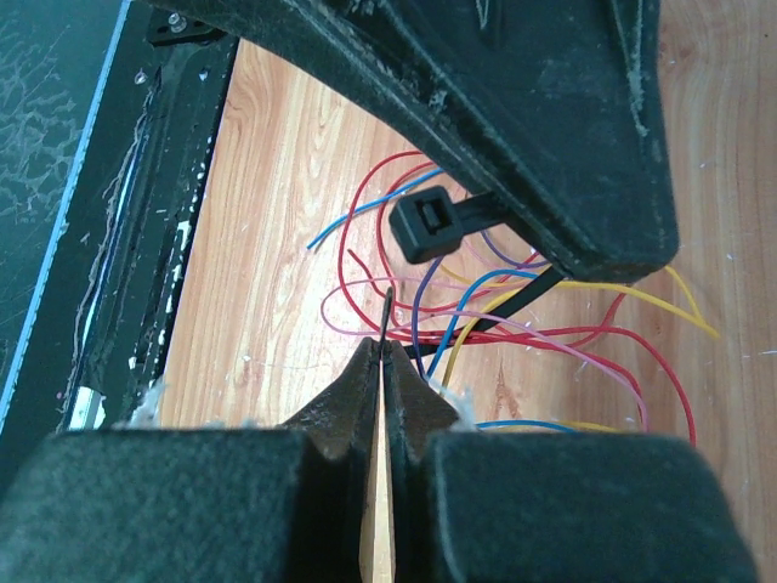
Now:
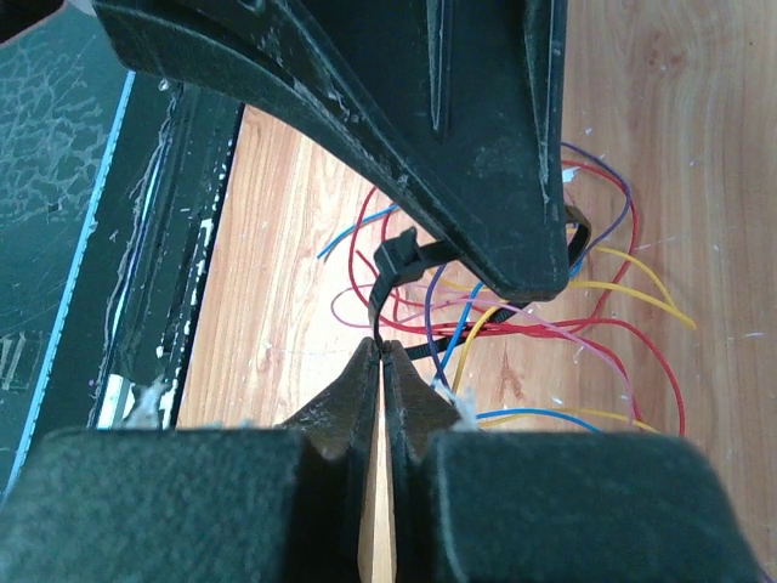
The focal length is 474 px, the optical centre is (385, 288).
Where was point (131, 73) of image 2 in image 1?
[107, 65]
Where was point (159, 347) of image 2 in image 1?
[132, 358]
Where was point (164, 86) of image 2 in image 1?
[140, 79]
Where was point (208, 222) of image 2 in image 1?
[185, 225]
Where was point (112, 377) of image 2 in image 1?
[81, 389]
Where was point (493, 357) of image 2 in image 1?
[487, 374]
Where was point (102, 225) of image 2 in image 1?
[73, 226]
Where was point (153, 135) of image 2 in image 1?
[128, 131]
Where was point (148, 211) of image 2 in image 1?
[122, 212]
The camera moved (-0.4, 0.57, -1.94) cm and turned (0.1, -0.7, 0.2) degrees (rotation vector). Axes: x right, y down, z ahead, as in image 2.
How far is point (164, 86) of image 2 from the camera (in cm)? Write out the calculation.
Match in image 1: (140, 79)
Lens distortion: small
Without the rotation = (140, 79) rotated by (-0.1, 0.7, -0.2) degrees = (147, 82)
Disparity in x = 147 - 164 = -17 px
Pixels from centre = 147 - 385 = -238 px
Depth = (focal length * move right - pixels from centre * move ahead) / disparity = (474 * (-0.4) - (-238) * (-1.94)) / (-17) = (-189.6 - 461.72) / (-17) = -651.32 / (-17) = 38.3 cm
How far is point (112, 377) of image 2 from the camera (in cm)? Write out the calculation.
Match in image 1: (81, 389)
Lens distortion: small
Without the rotation = (81, 389) rotated by (-0.1, 0.7, -0.2) degrees = (89, 390)
Disparity in x = 89 - 112 = -23 px
Pixels from centre = 89 - 385 = -296 px
Depth = (focal length * move right - pixels from centre * move ahead) / disparity = (474 * (-0.4) - (-296) * (-1.94)) / (-23) = (-189.6 - 574.24) / (-23) = -763.84 / (-23) = 33.2 cm
